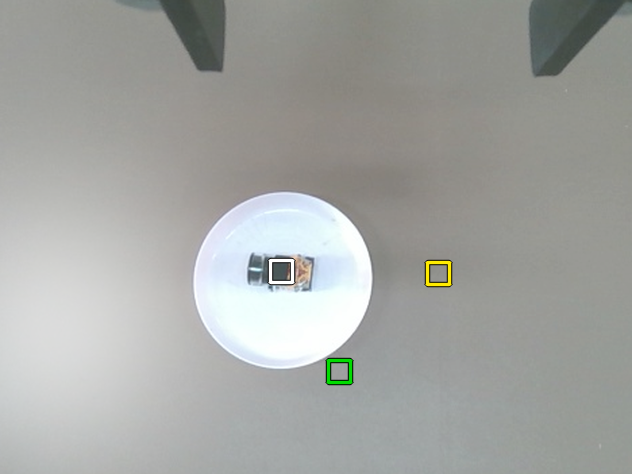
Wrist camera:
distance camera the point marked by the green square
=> 53.6cm
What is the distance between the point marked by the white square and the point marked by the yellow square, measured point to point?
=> 16.7cm
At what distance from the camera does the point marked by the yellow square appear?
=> 55.5cm
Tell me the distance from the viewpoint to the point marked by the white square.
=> 53.6cm
